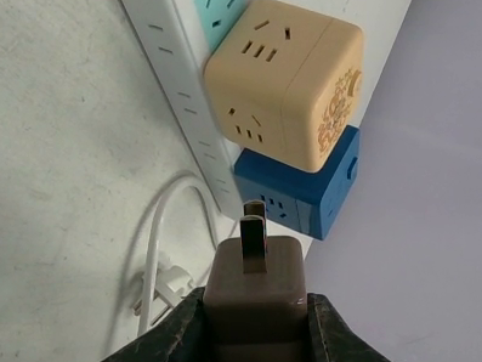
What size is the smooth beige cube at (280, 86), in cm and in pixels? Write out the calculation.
True size ≈ 7.1 cm
Edge pixels: (255, 151), (311, 11)
Size in the image = √((311 − 255)² + (151 − 11)²) = 151 px
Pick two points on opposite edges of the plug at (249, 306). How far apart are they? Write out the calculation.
True size ≈ 2.5 cm
Edge pixels: (204, 306), (306, 306)
Size in the image = 306 − 204 = 102 px
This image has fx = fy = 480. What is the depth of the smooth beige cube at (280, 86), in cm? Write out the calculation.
Depth = focal length × true size / size in the image = 480 × 7.1 / 151 = 22.6 cm
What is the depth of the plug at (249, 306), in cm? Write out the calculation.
Depth = focal length × true size / size in the image = 480 × 2.5 / 102 = 11.8 cm
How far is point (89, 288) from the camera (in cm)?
25.4
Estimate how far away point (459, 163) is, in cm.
72.8
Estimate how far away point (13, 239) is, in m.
0.19
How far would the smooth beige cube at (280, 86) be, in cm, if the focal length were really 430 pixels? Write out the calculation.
Depth = focal length × true size / size in the image = 430 × 7.1 / 151 = 20.2 cm
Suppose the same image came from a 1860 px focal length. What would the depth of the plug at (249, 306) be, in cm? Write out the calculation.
Depth = focal length × true size / size in the image = 1860 × 2.5 / 102 = 45.6 cm
